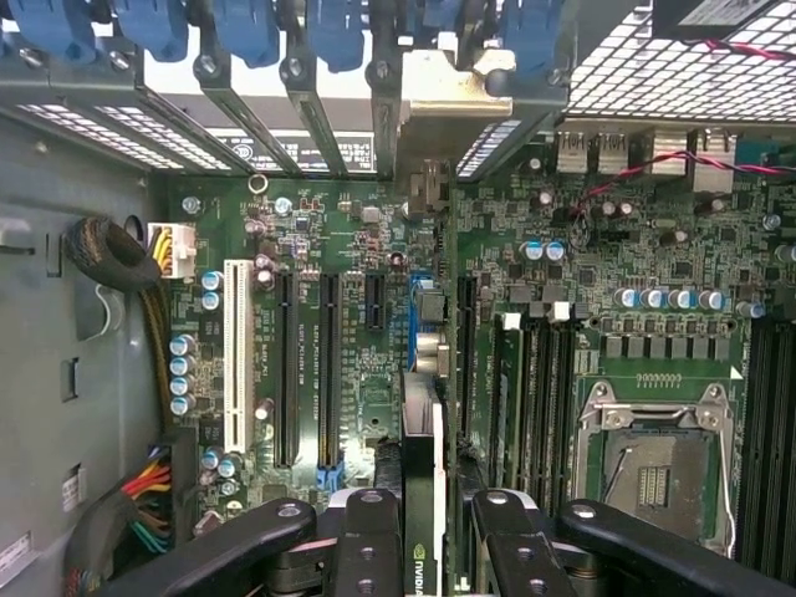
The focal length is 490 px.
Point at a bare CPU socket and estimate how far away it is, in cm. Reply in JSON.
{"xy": [652, 460], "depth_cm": 23.3}
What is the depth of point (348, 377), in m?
0.229
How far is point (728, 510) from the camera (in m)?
0.237
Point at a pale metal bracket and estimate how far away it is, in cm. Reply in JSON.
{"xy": [442, 106], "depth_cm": 11.8}
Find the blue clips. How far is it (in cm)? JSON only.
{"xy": [336, 25], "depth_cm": 10.3}
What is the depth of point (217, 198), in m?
0.222
